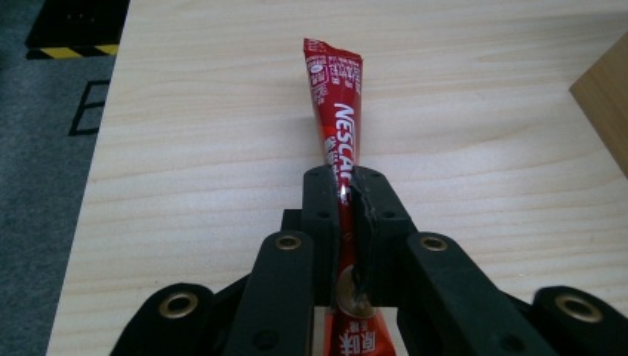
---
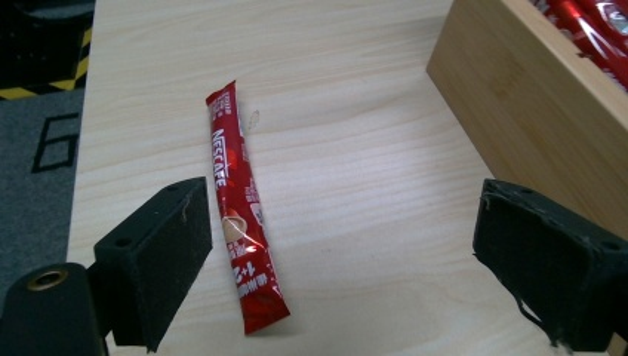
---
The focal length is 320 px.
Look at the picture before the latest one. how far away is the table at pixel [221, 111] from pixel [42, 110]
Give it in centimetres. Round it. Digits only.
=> 113
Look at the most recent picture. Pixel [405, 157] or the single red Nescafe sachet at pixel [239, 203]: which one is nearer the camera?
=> single red Nescafe sachet at pixel [239, 203]
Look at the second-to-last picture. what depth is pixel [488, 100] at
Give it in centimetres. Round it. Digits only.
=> 17
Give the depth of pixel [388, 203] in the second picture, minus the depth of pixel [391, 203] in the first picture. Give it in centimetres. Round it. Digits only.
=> 10
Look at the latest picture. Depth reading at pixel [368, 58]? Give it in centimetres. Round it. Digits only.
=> 24
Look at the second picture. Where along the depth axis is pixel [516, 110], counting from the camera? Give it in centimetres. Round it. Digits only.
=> 17
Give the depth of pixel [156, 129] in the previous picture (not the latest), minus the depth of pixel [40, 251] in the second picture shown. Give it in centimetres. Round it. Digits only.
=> -65
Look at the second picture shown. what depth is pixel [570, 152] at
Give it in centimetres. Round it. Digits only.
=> 14
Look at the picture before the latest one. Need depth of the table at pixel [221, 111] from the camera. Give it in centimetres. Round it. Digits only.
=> 16
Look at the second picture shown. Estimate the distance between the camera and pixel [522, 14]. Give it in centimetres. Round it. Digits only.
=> 15
